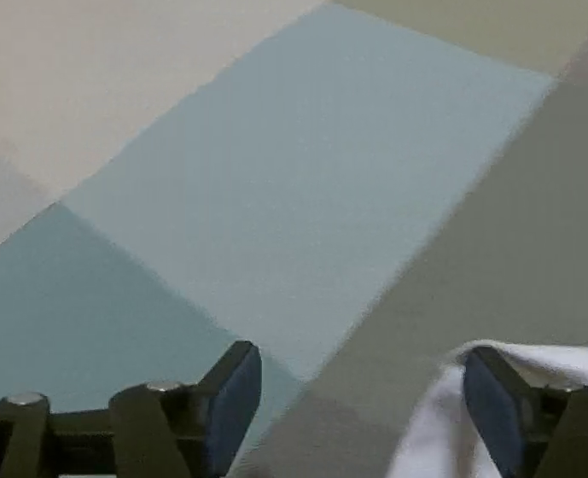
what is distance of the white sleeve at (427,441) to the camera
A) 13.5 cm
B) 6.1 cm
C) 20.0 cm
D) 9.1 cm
C
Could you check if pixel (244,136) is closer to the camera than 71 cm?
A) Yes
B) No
A
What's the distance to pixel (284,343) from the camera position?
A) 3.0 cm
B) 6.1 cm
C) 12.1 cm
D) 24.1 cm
D
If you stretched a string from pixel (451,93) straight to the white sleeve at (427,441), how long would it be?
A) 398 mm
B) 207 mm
B
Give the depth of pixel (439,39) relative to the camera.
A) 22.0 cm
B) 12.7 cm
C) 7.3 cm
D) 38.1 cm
D
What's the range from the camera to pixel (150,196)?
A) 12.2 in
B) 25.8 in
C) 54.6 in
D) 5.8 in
A
